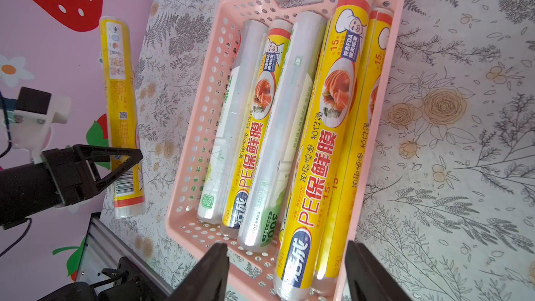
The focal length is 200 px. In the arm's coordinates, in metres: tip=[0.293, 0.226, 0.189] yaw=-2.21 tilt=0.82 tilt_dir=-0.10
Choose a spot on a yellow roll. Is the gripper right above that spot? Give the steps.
Yellow roll: pixel (120, 89)
Spot straight below the gripper: (348, 220)
Error right in the picture ≈ -0.317 m
Error up in the picture ≈ 0.168 m
Picture right, in the arm's axes = (cos(yaw), sin(yaw)) = (cos(-2.21), sin(-2.21)) = (-0.597, -0.803)
Picture up, in the arm's axes = (-sin(yaw), cos(yaw)) = (0.803, -0.597)
Move = error right × picture right + error up × picture up = -0.317 × (-0.597, -0.803) + 0.168 × (0.803, -0.597) = (0.324, 0.154) m
New position = tip + move = (0.293, 0.226) + (0.324, 0.154) = (0.617, 0.380) m
Distance to move = √(0.324² + 0.154²) = 0.359 m
Lined up (within 0.02 m)? 0.359 ≥ 0.02, so no
